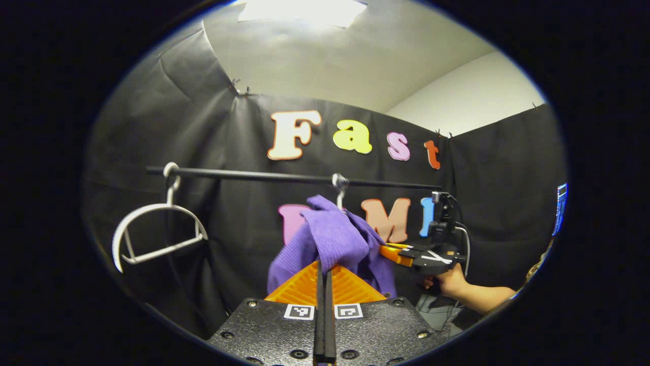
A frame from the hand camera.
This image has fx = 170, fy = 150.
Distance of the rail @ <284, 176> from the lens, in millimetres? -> 295 millimetres
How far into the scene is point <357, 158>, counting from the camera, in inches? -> 31.3 inches
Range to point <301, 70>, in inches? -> 52.8 inches
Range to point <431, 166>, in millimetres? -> 900 millimetres
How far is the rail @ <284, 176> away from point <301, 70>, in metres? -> 1.761 metres
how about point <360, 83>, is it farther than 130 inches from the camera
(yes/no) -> no
